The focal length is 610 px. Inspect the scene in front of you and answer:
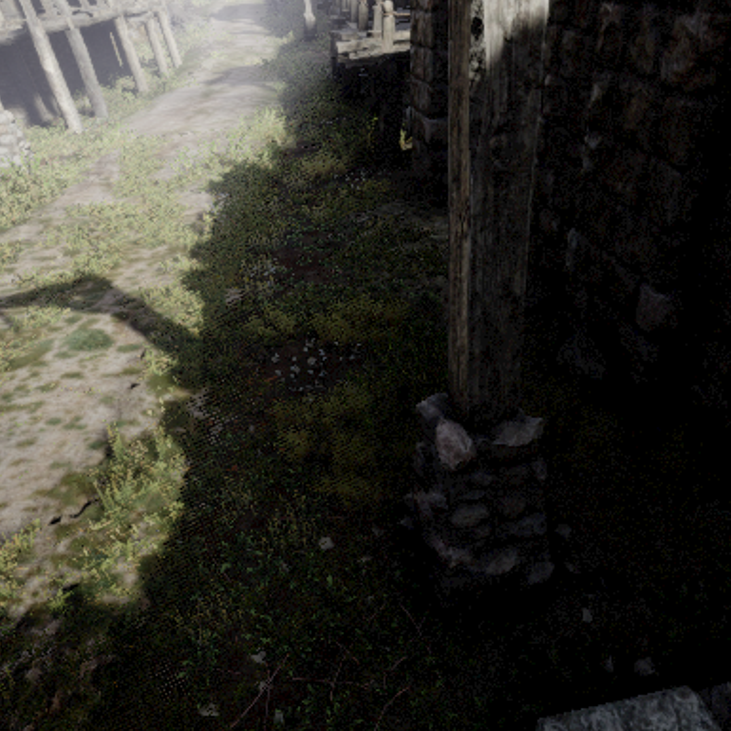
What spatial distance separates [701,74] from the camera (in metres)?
3.69

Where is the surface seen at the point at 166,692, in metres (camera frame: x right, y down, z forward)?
(-1.15, 1.88, 3.41)

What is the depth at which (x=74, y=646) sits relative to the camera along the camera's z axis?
11.6ft

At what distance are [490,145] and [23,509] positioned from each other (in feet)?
13.6

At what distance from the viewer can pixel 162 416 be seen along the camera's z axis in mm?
5382

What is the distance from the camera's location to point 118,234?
9.39 m

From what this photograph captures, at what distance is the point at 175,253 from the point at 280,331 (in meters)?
2.66

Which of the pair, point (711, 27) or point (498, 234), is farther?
point (711, 27)

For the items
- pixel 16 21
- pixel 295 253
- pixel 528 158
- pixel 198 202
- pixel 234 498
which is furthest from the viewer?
pixel 16 21

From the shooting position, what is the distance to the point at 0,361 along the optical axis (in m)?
6.33

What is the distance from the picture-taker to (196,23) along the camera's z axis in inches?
1582

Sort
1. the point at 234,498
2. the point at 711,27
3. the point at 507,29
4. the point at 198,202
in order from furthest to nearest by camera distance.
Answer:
the point at 198,202 > the point at 234,498 > the point at 711,27 > the point at 507,29

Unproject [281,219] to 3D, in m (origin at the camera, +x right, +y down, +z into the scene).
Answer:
(-1.34, -2.31, 9.81)

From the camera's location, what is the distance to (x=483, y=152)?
2460 mm

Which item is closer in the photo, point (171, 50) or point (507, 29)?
point (507, 29)

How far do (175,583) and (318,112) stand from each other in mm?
14502

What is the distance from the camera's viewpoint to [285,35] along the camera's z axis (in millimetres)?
34313

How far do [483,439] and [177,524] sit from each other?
7.92 ft

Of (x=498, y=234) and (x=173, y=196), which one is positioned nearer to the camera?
(x=498, y=234)

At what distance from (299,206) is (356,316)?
434 cm

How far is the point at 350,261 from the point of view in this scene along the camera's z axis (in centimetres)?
819

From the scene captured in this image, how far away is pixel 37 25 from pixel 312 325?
1521 centimetres

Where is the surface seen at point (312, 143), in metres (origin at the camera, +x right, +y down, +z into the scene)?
(-1.21, -5.01, 13.99)
